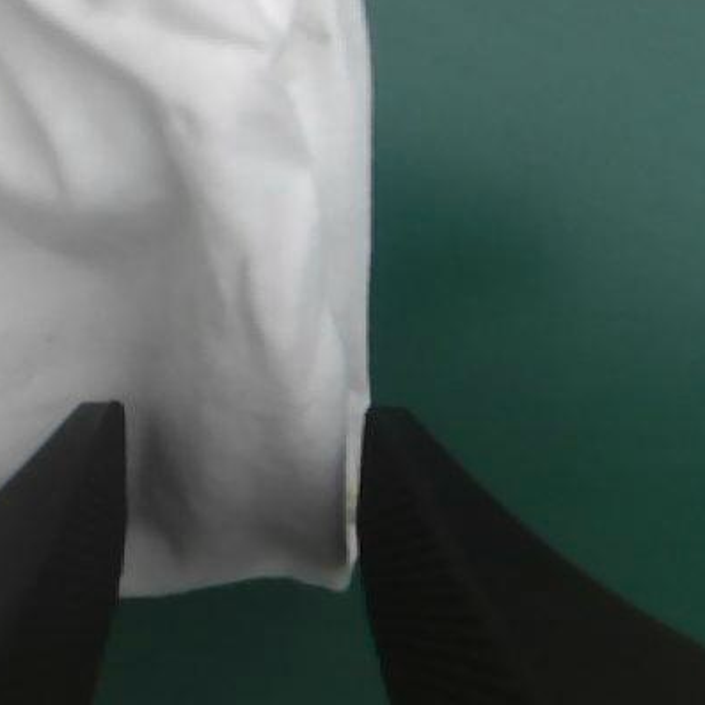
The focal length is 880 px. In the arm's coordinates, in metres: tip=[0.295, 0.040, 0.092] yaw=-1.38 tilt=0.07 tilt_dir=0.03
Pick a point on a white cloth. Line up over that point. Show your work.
White cloth: at (20, 114)
Where the gripper would land: (243, 464)
Error right in the picture ≈ -0.030 m
Error up in the picture ≈ 0.047 m
Picture right, in the arm's axes = (cos(yaw), sin(yaw)) = (cos(-1.38), sin(-1.38)) = (0.190, -0.982)
Picture up, in the arm's axes = (-sin(yaw), cos(yaw)) = (0.982, 0.190)
Move = error right * picture right + error up * picture up = -0.030 * (0.190, -0.982) + 0.047 * (0.982, 0.190) = (0.040, 0.038) m
Goal = tip + move = (0.295, 0.040) + (0.040, 0.038) = (0.335, 0.078) m
Length of the move = sqrt(0.040^2 + 0.038^2) = 0.055 m
Lined up before moving (within 0.02 m)? 0.055 >= 0.02, so no
